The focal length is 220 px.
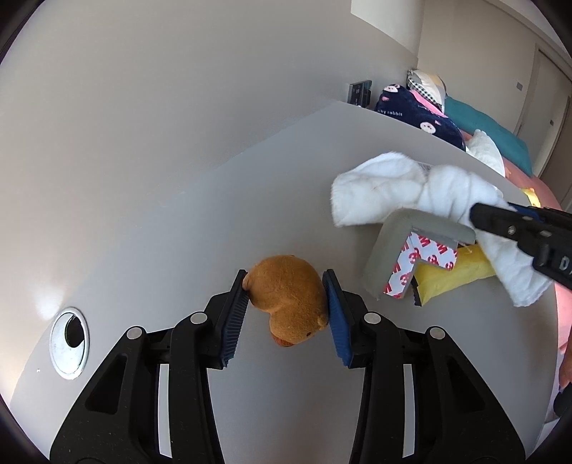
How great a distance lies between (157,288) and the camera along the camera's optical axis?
0.138m

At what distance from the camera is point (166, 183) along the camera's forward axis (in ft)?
0.597

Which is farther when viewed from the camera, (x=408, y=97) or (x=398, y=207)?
(x=408, y=97)

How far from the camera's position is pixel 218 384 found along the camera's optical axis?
100 mm

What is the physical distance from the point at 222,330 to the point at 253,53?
253mm

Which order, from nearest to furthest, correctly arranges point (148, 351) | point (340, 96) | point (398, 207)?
point (148, 351), point (398, 207), point (340, 96)

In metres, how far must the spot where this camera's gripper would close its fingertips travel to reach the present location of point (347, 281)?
0.046

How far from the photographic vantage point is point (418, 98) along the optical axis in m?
0.507

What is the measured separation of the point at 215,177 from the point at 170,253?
99 mm

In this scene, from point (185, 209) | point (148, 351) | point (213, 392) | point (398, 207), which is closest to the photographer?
point (148, 351)

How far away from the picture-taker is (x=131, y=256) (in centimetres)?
15.4

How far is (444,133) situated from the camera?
0.452m

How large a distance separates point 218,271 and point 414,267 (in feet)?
0.432

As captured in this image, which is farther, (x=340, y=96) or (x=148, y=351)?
(x=340, y=96)

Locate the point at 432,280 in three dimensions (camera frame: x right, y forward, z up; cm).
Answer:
(9.9, 12.5, -3.6)

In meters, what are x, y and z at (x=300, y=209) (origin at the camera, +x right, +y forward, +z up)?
(0.012, 0.194, 0.016)

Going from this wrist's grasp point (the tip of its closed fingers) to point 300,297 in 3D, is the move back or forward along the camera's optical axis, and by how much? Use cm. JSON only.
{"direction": "back", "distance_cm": 3.7}

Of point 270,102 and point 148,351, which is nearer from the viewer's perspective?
point 148,351

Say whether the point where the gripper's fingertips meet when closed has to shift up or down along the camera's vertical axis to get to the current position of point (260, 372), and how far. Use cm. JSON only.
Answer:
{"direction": "down", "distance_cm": 4.9}

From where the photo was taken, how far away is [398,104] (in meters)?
0.499

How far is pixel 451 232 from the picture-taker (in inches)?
4.01

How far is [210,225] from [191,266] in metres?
0.042

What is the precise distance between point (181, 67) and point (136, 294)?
0.609 feet

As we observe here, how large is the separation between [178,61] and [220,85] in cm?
5.5

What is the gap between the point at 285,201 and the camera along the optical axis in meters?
0.201

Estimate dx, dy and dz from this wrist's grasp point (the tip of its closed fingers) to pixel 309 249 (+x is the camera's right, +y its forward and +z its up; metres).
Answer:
(0.017, 0.036, 0.018)

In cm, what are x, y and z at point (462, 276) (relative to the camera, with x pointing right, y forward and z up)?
(13.4, 12.7, -3.7)
